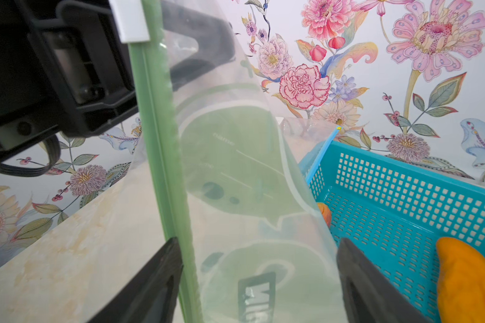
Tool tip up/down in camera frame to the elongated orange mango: down
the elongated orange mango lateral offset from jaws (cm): 27.6 to the right
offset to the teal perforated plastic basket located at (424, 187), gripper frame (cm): 29.5 to the right / 16.7 down / 24.3 forward
